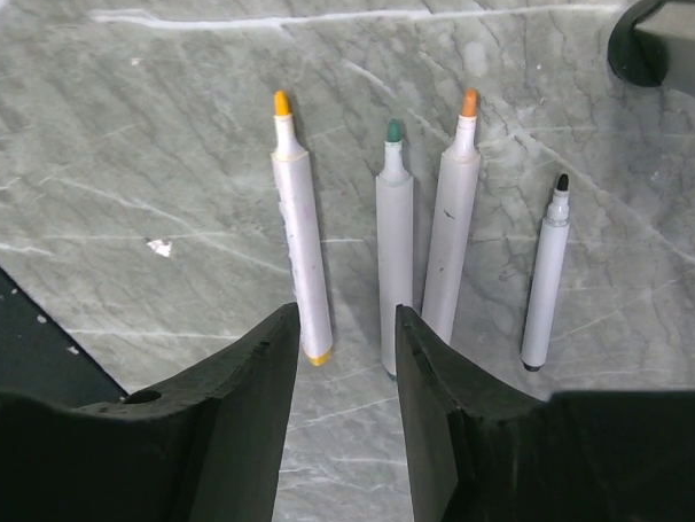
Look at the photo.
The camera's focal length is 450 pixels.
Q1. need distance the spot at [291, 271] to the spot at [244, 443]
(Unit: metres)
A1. Roughly 0.100 m.

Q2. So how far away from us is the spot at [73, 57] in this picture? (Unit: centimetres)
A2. Roughly 14.4 cm.

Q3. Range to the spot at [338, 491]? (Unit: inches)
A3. Roughly 10.6 in.

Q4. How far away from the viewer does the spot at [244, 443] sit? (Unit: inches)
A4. Roughly 3.3 in.

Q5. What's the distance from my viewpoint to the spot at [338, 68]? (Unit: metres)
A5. Roughly 0.138 m.

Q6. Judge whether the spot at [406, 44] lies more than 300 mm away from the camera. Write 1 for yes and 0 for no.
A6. 0

